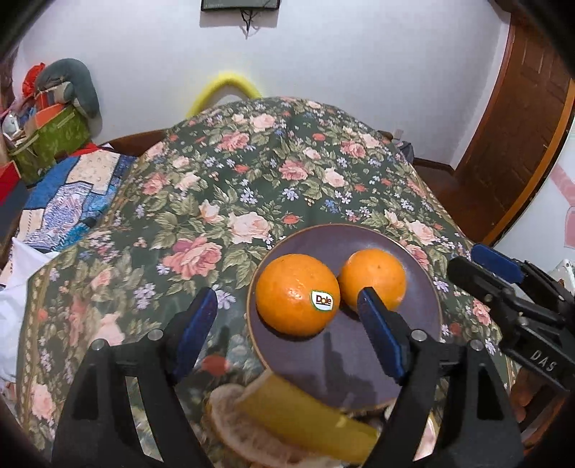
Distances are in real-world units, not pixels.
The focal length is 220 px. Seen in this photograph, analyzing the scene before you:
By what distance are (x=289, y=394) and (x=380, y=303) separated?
82mm

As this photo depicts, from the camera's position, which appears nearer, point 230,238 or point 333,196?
point 230,238

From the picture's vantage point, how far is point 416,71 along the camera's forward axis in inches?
40.89

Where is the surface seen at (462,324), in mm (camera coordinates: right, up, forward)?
(218, -115, 194)

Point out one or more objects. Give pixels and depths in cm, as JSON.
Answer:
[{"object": "banana", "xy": [302, 418], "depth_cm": 10.0}, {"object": "dark purple plate", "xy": [345, 353], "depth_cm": 16.9}, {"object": "floral bedspread", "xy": [223, 202], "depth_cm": 28.7}, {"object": "plain orange", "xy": [372, 277], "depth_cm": 17.2}]

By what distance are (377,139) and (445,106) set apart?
1.556 metres

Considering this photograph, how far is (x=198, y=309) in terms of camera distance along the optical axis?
0.302 feet

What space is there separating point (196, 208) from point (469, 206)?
2153 mm

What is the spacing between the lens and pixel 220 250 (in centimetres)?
22.8

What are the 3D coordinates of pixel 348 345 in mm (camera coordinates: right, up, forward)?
(53, -101, 174)

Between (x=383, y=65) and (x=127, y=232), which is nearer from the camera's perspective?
(x=127, y=232)

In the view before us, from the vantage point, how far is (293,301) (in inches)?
5.79

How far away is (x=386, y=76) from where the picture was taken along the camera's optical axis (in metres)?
1.089

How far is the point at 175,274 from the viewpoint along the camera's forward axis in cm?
19.5

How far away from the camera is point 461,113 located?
130.0 centimetres

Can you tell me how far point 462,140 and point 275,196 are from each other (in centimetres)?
227.6

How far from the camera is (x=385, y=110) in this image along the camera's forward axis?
1.300 meters

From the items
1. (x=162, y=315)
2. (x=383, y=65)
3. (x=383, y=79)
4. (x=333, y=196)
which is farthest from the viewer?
(x=383, y=79)
